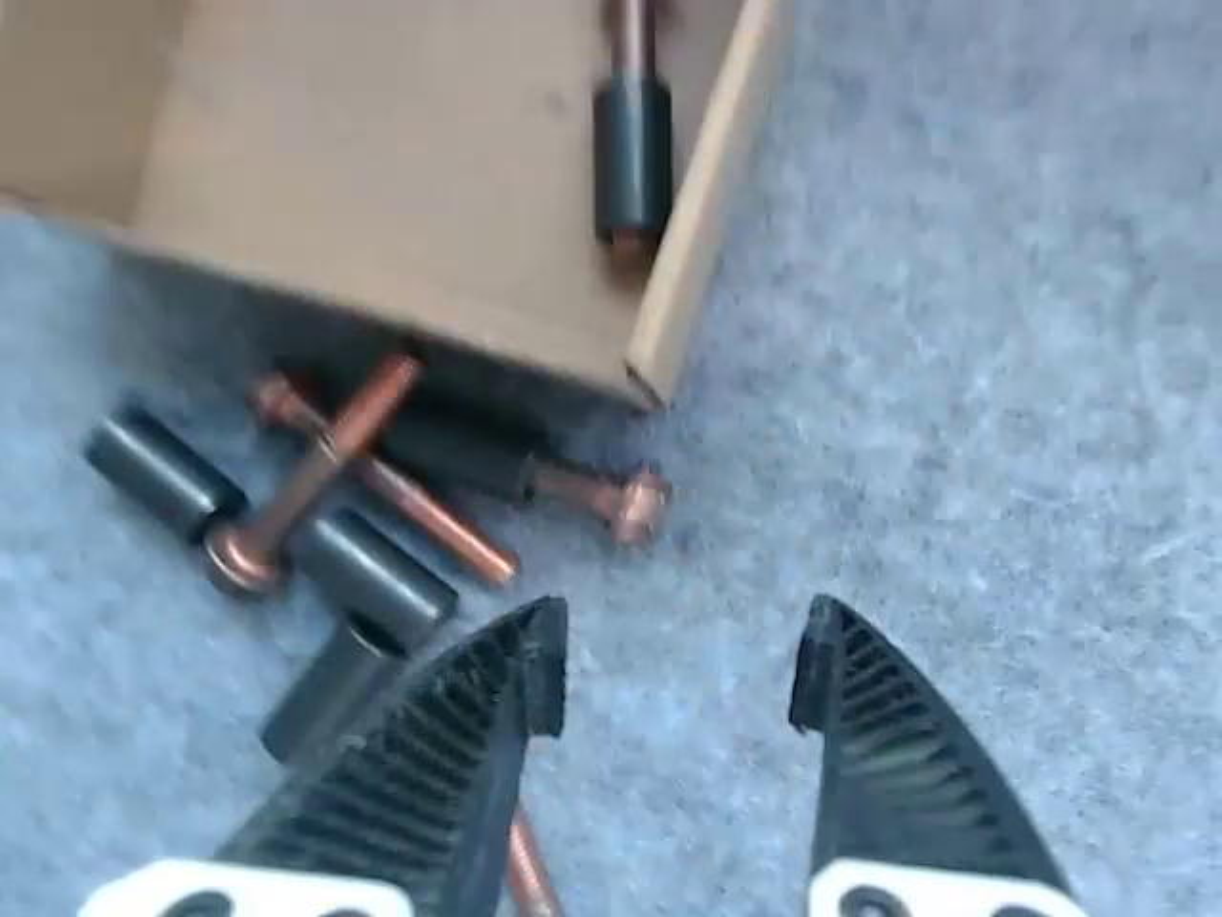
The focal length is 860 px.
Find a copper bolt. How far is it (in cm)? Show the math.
Pixel: (243, 549)
Edges: (218, 583), (398, 406)
Apparent span = sqrt((398 - 218)^2 + (583 - 406)^2) = 252 px
Actual span ≈ 5.9 cm
Depth = focal length * actual span / apparent span = 860 * 5.9 / 252 = 20.1 cm
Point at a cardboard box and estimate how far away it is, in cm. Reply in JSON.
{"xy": [371, 157], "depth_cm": 20.7}
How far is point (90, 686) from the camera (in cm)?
21.3
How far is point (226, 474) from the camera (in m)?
0.210
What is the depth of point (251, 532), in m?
0.196
